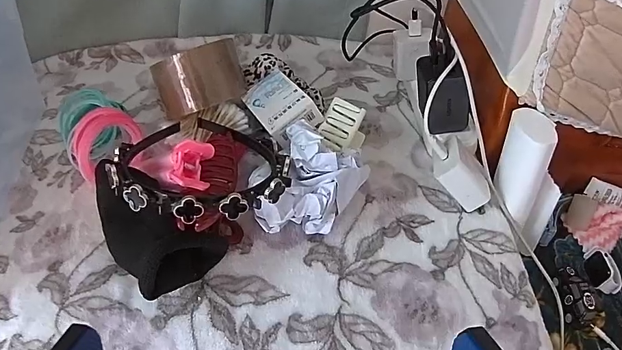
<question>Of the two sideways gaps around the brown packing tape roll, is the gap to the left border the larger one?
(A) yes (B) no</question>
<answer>B</answer>
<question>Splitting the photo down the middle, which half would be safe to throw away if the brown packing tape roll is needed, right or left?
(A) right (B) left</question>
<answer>A</answer>
